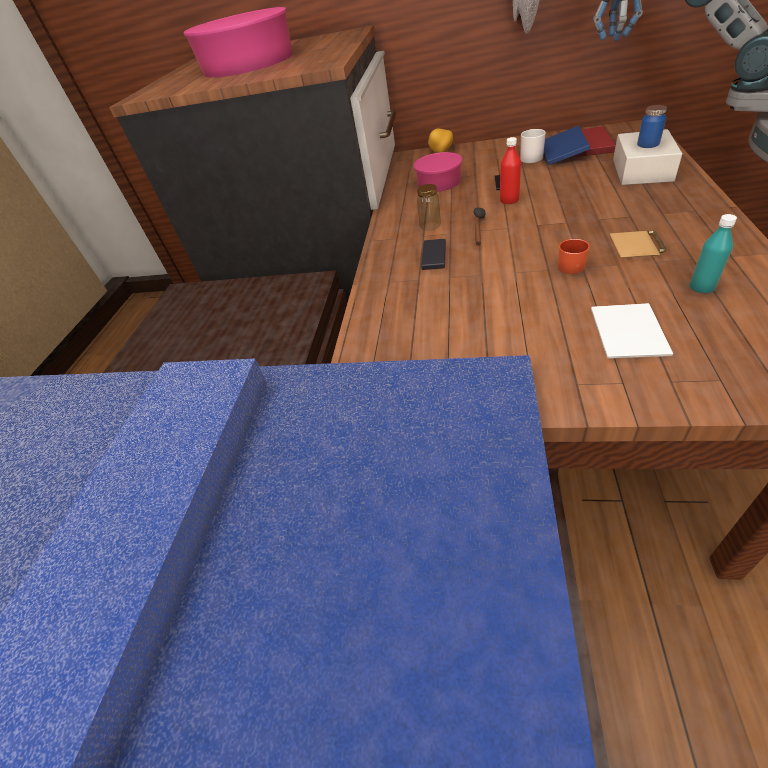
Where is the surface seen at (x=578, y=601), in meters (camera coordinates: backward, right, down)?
(-1.046, 0.445, 0.498)

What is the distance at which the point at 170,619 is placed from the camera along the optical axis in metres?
0.715

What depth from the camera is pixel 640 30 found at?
1.778 meters

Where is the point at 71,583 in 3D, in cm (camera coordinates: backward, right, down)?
(-70.3, -48.1, 30.7)

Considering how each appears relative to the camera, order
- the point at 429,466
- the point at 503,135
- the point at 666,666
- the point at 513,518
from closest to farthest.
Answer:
the point at 513,518 < the point at 429,466 < the point at 666,666 < the point at 503,135

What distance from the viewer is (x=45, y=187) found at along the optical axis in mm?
2681

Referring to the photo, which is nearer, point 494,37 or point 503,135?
point 494,37

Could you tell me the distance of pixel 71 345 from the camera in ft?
8.684

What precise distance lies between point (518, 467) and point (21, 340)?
8.360 feet

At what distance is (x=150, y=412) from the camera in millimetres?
950

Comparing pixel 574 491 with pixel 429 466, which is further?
pixel 574 491

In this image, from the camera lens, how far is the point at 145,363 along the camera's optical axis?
1603 mm

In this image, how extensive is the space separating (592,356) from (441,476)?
1.521ft

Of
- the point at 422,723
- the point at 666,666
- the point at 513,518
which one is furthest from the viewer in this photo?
the point at 666,666

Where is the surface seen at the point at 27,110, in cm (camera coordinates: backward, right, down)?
(-239.8, -187.1, -143.6)

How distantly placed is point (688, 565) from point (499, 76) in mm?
1979

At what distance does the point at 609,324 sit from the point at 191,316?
1.459 m

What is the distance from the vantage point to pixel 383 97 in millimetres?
1908

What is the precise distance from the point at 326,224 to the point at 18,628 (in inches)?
58.25

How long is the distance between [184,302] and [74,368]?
1.253 m

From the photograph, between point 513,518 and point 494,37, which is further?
point 494,37

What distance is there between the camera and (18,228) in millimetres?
2285

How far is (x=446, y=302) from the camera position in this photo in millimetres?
1236
